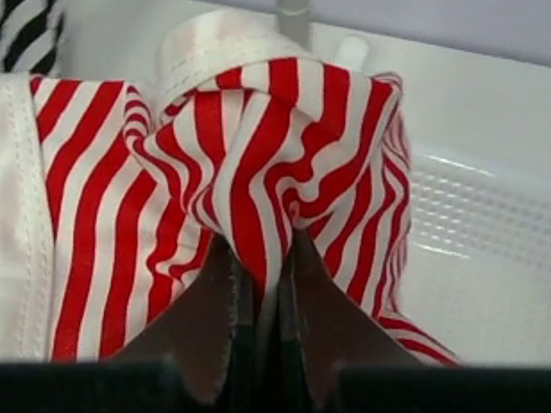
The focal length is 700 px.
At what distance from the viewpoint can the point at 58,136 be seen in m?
0.170

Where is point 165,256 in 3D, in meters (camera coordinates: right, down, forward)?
(-0.024, 0.011, 0.153)

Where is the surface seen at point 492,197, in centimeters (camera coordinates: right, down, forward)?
(18.0, -0.8, 58.0)

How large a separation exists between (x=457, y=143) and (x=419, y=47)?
0.128 m

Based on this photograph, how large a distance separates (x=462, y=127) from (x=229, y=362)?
0.666 m

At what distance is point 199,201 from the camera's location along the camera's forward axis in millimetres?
137

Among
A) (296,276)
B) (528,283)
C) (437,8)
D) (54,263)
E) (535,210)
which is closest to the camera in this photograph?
(296,276)

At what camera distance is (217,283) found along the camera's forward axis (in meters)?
0.108

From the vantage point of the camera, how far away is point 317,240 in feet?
0.470

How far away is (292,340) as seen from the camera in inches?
3.43

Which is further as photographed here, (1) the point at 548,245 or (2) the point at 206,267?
(1) the point at 548,245

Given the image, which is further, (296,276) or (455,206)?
(455,206)

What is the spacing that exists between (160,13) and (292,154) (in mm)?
701

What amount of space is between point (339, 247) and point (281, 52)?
4.3 cm

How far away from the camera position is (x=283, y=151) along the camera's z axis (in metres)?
0.130

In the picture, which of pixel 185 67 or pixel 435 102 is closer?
pixel 185 67

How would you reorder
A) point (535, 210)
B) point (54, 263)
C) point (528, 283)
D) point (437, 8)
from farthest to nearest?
point (437, 8) → point (528, 283) → point (535, 210) → point (54, 263)

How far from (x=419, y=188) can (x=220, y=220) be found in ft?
1.607

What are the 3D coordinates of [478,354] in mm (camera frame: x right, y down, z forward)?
(170, 124, 598)

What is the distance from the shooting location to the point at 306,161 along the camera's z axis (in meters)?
0.134

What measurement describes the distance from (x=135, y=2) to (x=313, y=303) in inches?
29.80

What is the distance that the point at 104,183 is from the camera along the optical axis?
163 mm

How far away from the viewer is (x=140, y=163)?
15.9cm
